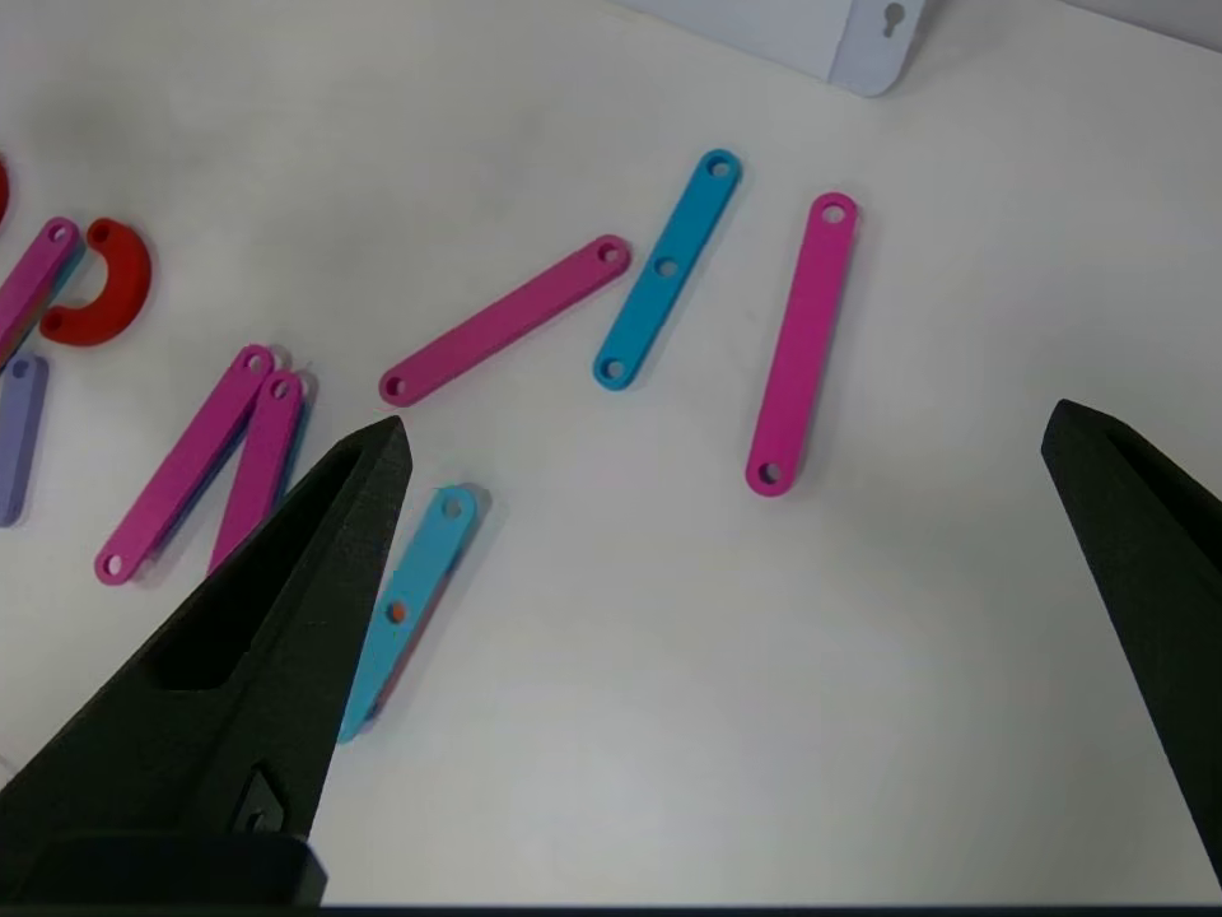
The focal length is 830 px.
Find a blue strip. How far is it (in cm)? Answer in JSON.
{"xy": [717, 173], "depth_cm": 37.4}
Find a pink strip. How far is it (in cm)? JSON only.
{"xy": [598, 263], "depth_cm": 36.9}
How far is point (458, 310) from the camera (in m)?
0.385
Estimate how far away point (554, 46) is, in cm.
40.2
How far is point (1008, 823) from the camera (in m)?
0.307
